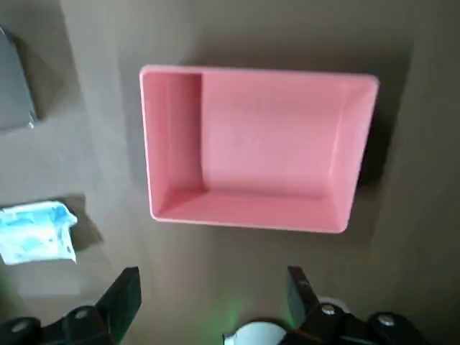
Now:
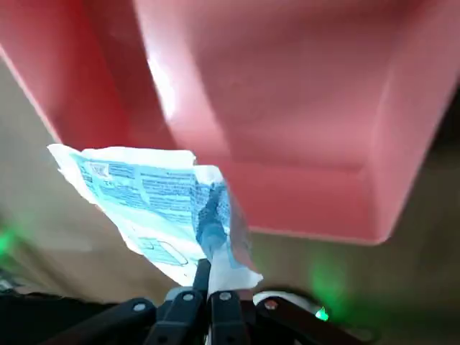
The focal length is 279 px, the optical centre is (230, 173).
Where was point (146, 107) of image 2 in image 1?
[189, 148]
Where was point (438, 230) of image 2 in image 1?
[370, 246]
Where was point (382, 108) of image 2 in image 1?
[333, 159]
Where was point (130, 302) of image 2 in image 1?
on the gripper
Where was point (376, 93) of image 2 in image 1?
[330, 150]
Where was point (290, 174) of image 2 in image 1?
[280, 199]
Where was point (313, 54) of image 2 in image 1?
[298, 126]
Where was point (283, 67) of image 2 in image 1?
[281, 132]
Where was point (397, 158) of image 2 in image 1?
[345, 181]
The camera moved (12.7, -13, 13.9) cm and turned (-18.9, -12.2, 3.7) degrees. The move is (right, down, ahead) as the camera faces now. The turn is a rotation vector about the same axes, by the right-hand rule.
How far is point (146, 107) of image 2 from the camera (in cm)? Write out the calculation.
In image 1: (189, 148)
Lens distortion: small
Corrected for the turn = (189, 148) rotated by (18.9, 12.2, -3.7) degrees = (243, 50)
Shift in x = 243 - 146 = 97 px
Pixels from centre = 243 - 230 = 13 px
Depth = (focal length * move right - pixels from centre * move ahead) / shift = (279 * 12.7 - 13 * 13.9) / 97 = (3543.3 - 180.7) / 97 = 3362.6 / 97 = 34.7 cm
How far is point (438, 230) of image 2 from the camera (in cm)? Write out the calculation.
In image 1: (370, 246)
Lens distortion: small
Corrected for the turn = (370, 246) rotated by (18.9, 12.2, -3.7) degrees = (451, 143)
Shift in y = 143 - 230 = -87 px
Pixels from centre = 143 - 173 = -30 px
Depth = (focal length * move down - pixels from centre * move ahead) / shift = (279 * (-13) - (-30) * 13.9) / (-87) = (-3627 - (-417)) / (-87) = -3210 / (-87) = 36.9 cm
